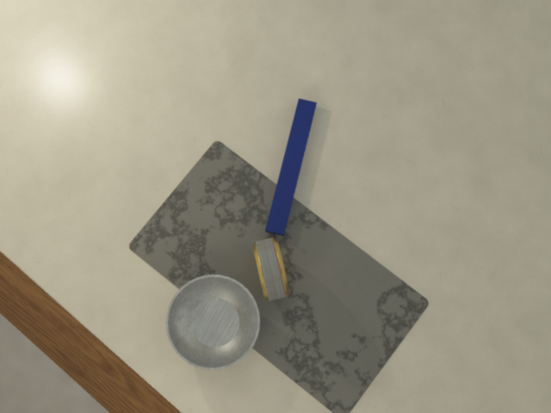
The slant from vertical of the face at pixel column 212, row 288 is 42 degrees.
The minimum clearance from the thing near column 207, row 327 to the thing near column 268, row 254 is 1.3 cm.
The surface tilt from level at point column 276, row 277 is 23 degrees.
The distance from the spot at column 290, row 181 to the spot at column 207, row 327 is 24.6 cm.
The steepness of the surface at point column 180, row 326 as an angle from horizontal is 49 degrees.
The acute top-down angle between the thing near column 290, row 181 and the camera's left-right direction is 76 degrees.
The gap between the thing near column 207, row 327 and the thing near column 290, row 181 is 8.9 cm.
